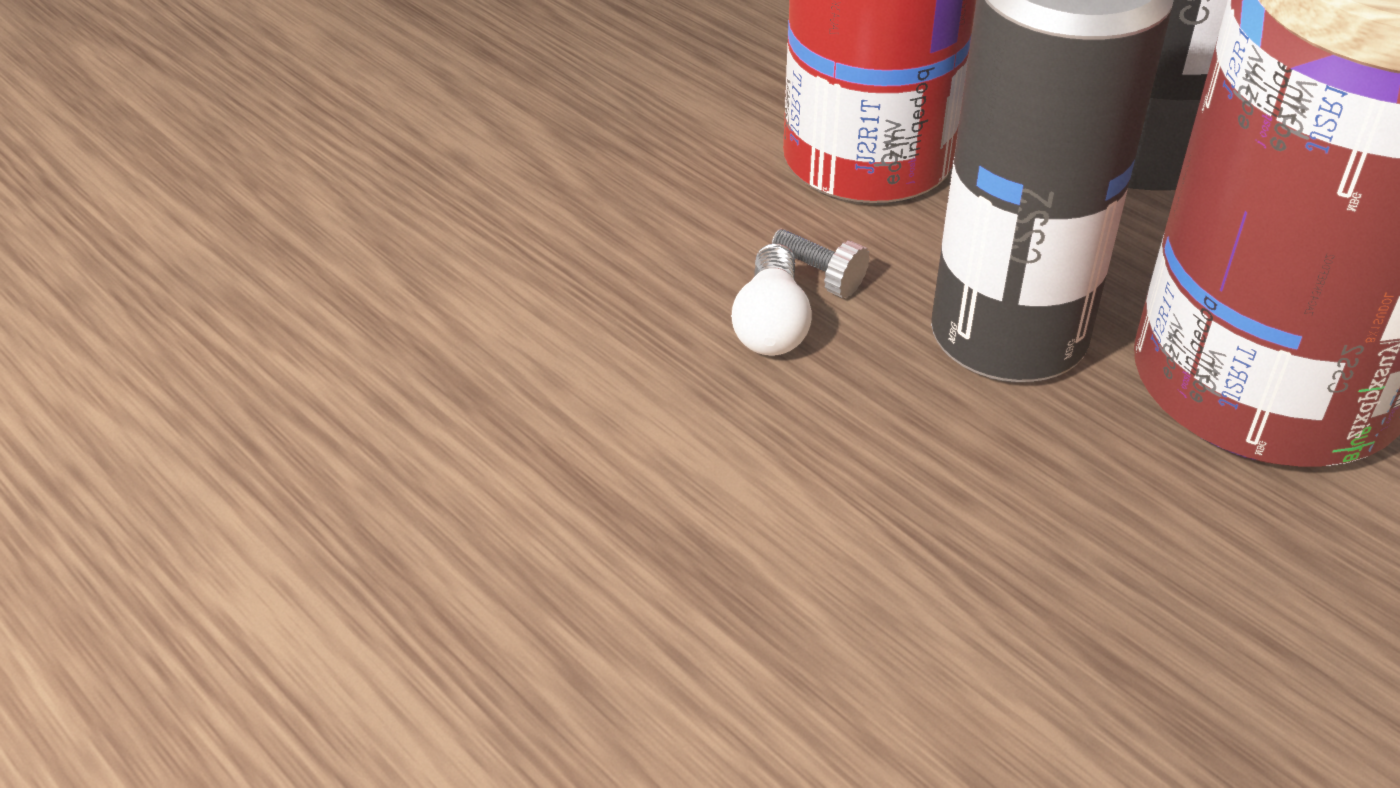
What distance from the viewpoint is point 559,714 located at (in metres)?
0.387

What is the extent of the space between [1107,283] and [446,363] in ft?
0.762

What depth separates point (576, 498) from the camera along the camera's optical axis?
442 millimetres

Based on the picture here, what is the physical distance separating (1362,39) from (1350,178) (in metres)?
0.037

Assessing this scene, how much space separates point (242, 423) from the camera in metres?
0.466

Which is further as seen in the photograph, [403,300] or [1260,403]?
[403,300]

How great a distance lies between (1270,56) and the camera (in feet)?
1.222

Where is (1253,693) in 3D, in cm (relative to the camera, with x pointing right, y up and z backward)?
(14.9, -8.0, -39.1)

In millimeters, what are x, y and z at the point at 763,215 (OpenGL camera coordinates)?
(24, 67, -544)

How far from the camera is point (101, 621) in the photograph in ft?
1.343

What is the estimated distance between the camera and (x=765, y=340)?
1.552 feet

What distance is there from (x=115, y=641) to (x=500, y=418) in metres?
0.132

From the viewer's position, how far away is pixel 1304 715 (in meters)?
0.386

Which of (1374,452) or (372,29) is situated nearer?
(1374,452)

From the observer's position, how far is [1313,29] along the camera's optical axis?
36.2 cm

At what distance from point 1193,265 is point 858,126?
0.141m

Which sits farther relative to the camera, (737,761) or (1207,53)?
(1207,53)
